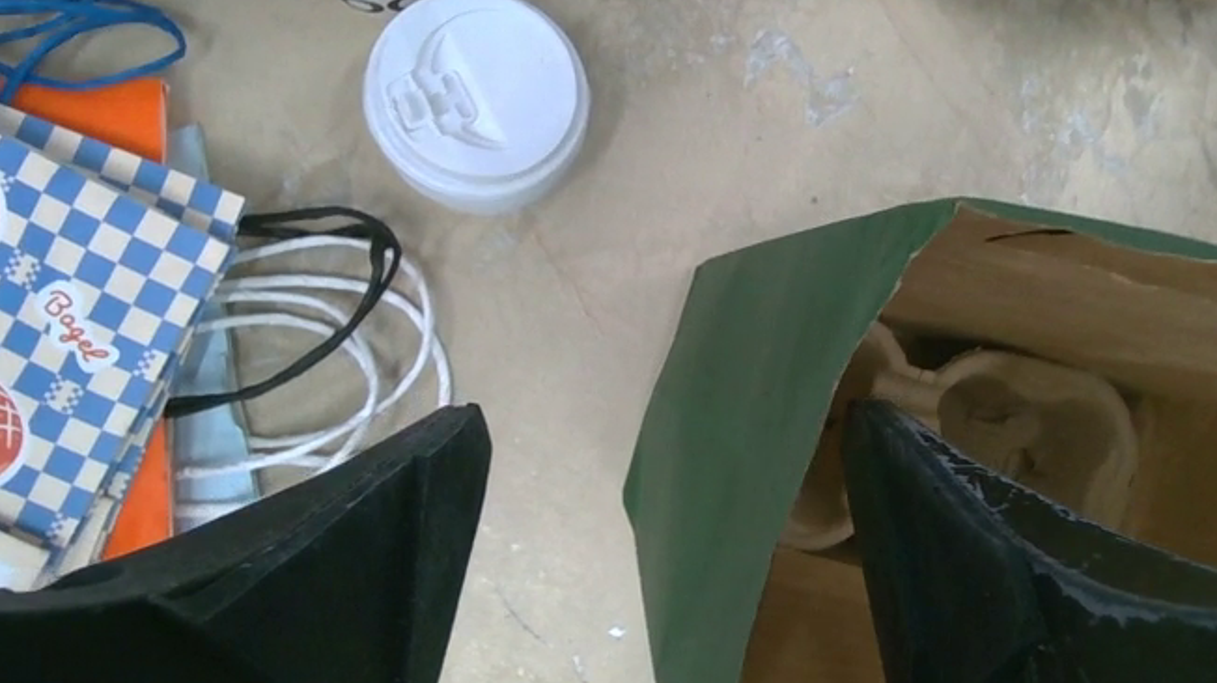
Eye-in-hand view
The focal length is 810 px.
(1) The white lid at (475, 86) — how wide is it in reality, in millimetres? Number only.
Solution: 87
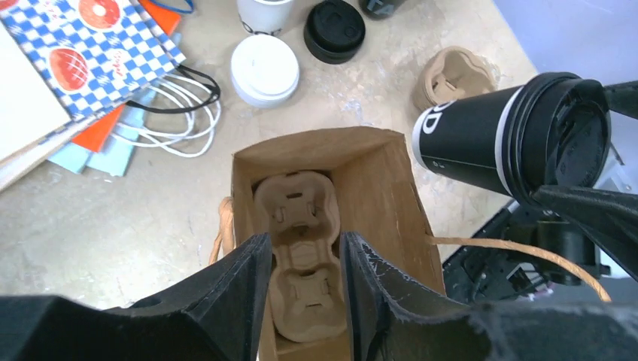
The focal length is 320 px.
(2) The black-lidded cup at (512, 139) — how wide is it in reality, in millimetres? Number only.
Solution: 77
